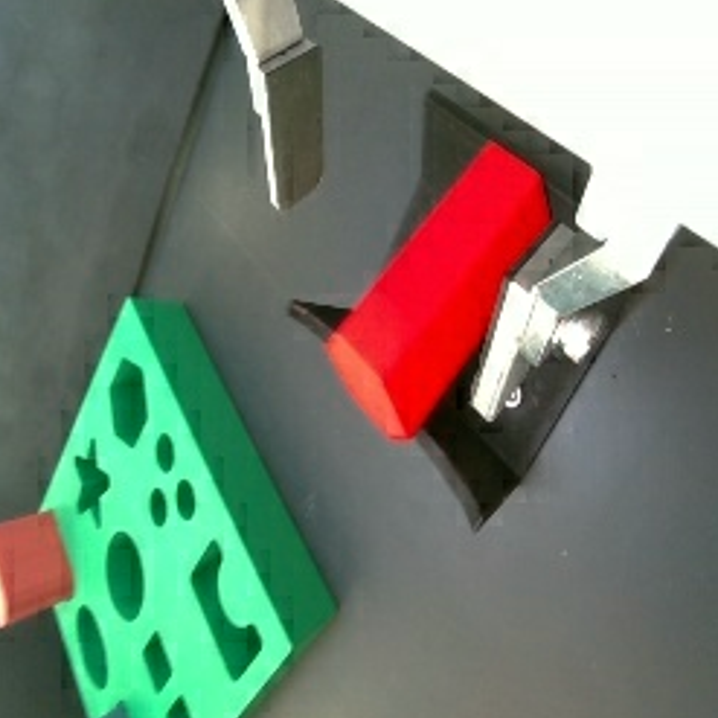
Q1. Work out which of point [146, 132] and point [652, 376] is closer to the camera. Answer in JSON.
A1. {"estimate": "point [652, 376]"}

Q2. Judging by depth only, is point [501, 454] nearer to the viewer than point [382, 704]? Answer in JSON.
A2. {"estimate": true}

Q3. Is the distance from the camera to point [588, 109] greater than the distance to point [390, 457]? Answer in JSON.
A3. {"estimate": false}

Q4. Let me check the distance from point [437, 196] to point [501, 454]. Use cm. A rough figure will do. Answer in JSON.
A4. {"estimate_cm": 11}

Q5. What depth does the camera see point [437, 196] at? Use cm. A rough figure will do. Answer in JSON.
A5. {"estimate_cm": 26}

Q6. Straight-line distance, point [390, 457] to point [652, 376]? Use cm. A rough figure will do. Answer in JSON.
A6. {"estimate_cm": 14}

